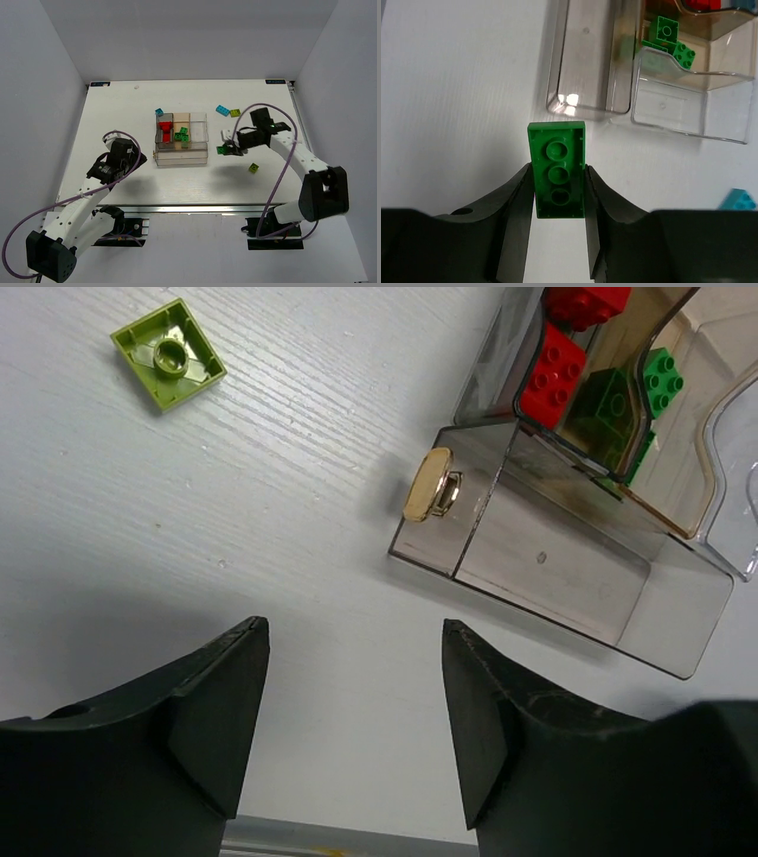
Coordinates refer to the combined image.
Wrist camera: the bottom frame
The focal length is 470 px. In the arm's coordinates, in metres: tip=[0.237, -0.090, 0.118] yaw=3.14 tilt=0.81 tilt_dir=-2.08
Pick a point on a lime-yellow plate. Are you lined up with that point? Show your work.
Lime-yellow plate: pixel (169, 353)
Where the gripper would land, going straight down: (269, 573)
Offset right in the image ≈ -0.042 m
Offset up in the image ≈ 0.099 m
Image right, in the arm's axes = (cos(yaw), sin(yaw)) = (cos(3.14), sin(3.14)) = (-1.000, 0.002)
Image up, in the arm's axes = (-sin(yaw), cos(yaw)) = (-0.002, -1.000)
Move = offset right × image right + offset up × image up = -0.042 × (-1.000, 0.002) + 0.099 × (-0.002, -1.000) = (0.042, -0.099) m
Target = tip + move = (0.237, -0.090) + (0.042, -0.099) = (0.279, -0.189) m
Length of the move = √(0.042² + (-0.099)²) = 0.108 m
Lined up (within 0.02 m)? 0.108 ≥ 0.02, so no
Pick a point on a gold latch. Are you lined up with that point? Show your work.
Gold latch: pixel (429, 485)
Where the gripper would land, going straight down: (269, 573)
Offset right in the image ≈ 0.070 m
Offset up in the image ≈ 0.045 m
Image right, in the arm's axes = (cos(yaw), sin(yaw)) = (cos(3.14), sin(3.14)) = (-1.000, 0.002)
Image up, in the arm's axes = (-sin(yaw), cos(yaw)) = (-0.002, -1.000)
Move = offset right × image right + offset up × image up = 0.070 × (-1.000, 0.002) + 0.045 × (-0.002, -1.000) = (-0.070, -0.045) m
Target = tip + move = (0.237, -0.090) + (-0.070, -0.045) = (0.167, -0.135) m
Length of the move = √((-0.070)² + (-0.045)²) = 0.083 m
Lined up (within 0.02 m)? 0.083 ≥ 0.02, so no
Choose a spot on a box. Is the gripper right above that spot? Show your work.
Box: pixel (557, 578)
Where the gripper would land, going straight down: (269, 573)
Offset right in the image ≈ 0.202 m
Offset up in the image ≈ -0.020 m
Image right, in the arm's axes = (cos(yaw), sin(yaw)) = (cos(3.14), sin(3.14)) = (-1.000, 0.002)
Image up, in the arm's axes = (-sin(yaw), cos(yaw)) = (-0.002, -1.000)
Move = offset right × image right + offset up × image up = 0.202 × (-1.000, 0.002) + (-0.020) × (-0.002, -1.000) = (-0.202, 0.020) m
Target = tip + move = (0.237, -0.090) + (-0.202, 0.020) = (0.035, -0.070) m
Length of the move = √((-0.202)² + 0.020²) = 0.203 m
Lined up (within 0.02 m)? 0.203 ≥ 0.02, so no
